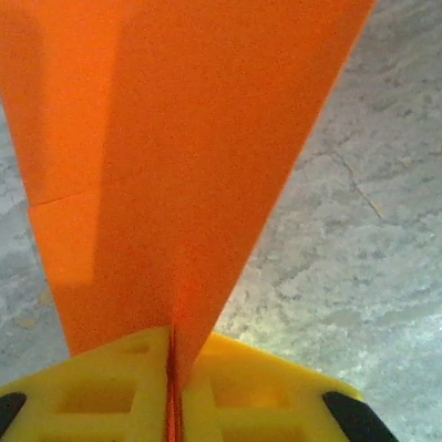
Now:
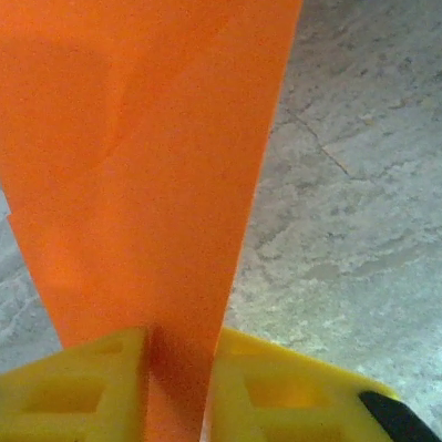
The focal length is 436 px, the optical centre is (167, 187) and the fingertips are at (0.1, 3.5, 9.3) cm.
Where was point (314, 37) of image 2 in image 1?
[360, 67]
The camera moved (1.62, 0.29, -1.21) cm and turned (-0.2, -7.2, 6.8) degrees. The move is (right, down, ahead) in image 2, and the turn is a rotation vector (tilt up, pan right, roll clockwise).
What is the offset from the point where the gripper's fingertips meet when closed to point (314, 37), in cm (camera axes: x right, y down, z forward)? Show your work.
Match in image 1: (360, 67)
Lens distortion: small
Corrected for the turn = (360, 67) rotated by (0.2, 7.2, -6.8) degrees = (413, 31)
Parallax in x = 413 - 314 = 99 px
Pixels from centre = 413 - 167 = 246 px
Depth = (focal length * move right - pixels from centre * move ahead) / parallax = (436 * 1.62 - 246 * (-1.21)) / 99 = (706.32 - (-297.66)) / 99 = 1003.98 / 99 = 10.1 cm
Right of the camera = (x - centre x) * depth / focal length = (314 - 167) * 10.1 / 436 = 3.4 cm
Down from the camera = (y - centre y) * depth / focal length = (37 - 187) * 10.1 / 436 = -3.5 cm
From the fingertips = (right, down, depth) - fingertips = (3.4, -3.5, 10.1) - (0.1, 3.5, 9.3) = (3.3, -7.0, 0.8) cm
Between the fingers? no
